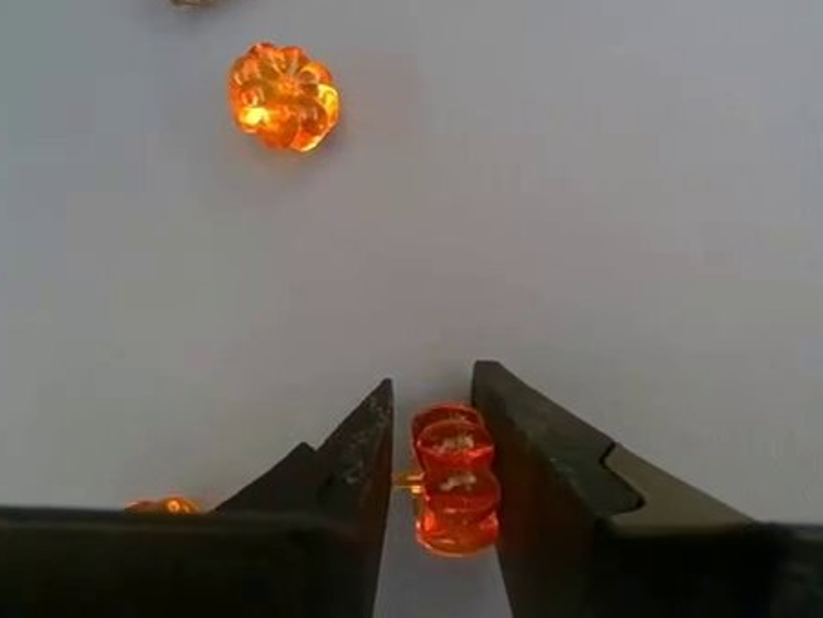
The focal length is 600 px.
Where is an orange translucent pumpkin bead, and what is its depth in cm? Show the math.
Pixel: (283, 96)
Endpoints: (233, 65), (332, 127)
Size in the image = √((332 − 233)² + (127 − 65)²) = 117 px
Real size ≈ 2.3 cm
Distance = focal length × real size ÷ size in the image = 600 × 2.3 ÷ 117 = 11.8 cm
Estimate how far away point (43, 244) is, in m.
0.121
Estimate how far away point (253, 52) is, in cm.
11.9
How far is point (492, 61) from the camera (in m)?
0.126
